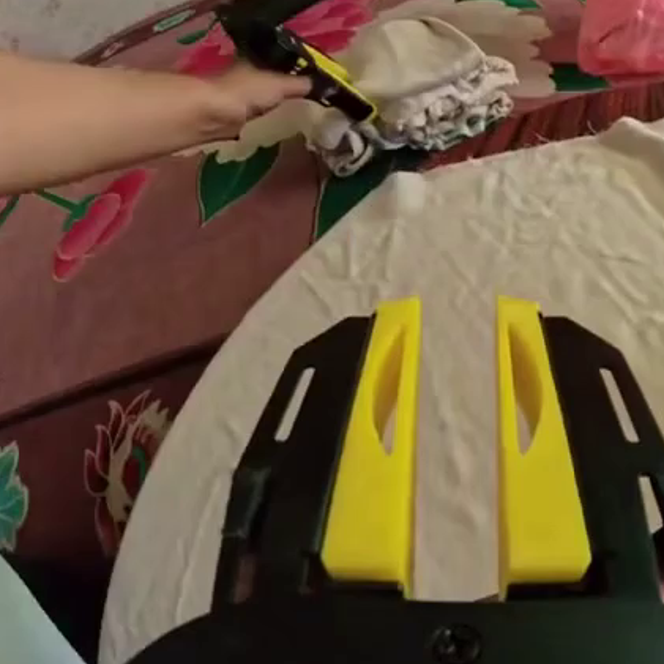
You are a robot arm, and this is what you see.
Identify the one closer to the camera: the spot at pixel (593,656) or the spot at pixel (544,519). Reply in plain English. When the spot at pixel (593,656) and the spot at pixel (544,519) are compared by distance to the camera, the closer is the spot at pixel (593,656).
How far does the spot at pixel (544,519) sit from the spot at pixel (593,656), in cm? Reply in plain English. The vector from the spot at pixel (593,656) to the spot at pixel (544,519) has a length of 2.5 centimetres.
Estimate depth: the spot at pixel (631,576). Measure in cm. Reply in plain English. From the lens, the spot at pixel (631,576) is about 4.9 centimetres away.
